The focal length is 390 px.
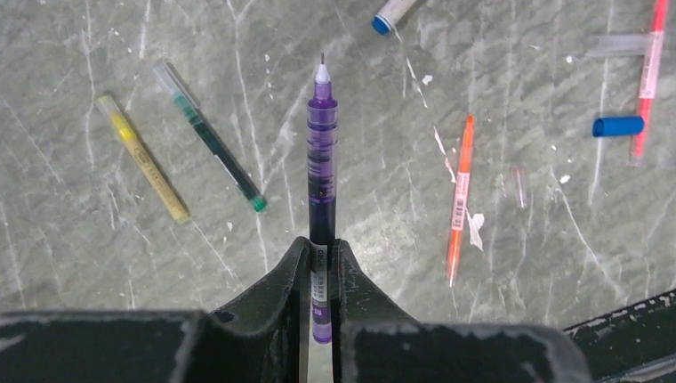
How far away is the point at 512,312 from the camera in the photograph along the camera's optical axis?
34.2 centimetres

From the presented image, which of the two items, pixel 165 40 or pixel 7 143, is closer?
pixel 165 40

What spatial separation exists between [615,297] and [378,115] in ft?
0.88

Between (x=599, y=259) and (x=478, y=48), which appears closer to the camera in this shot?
(x=478, y=48)

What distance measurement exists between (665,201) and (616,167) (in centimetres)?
5.4

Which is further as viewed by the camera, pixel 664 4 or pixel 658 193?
pixel 658 193

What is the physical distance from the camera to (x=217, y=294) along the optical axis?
0.35m

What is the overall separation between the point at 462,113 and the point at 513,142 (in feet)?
0.16

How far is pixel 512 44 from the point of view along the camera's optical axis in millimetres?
298

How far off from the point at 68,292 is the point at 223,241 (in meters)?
0.16

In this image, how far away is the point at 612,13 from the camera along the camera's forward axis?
0.29 m

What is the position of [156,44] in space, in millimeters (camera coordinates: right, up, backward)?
(-144, 117, -308)

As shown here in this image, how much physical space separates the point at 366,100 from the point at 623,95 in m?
0.20

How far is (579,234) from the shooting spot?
0.33 metres

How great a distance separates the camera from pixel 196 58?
30.9 cm

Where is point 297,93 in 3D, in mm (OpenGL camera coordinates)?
(-33, 79, -312)

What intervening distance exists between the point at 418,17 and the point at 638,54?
170 mm

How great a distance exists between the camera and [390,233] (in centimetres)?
33.2

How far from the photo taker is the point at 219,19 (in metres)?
0.30

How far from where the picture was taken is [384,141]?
31.6 centimetres

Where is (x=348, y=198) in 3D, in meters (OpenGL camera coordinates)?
(0.009, -0.006, -0.327)
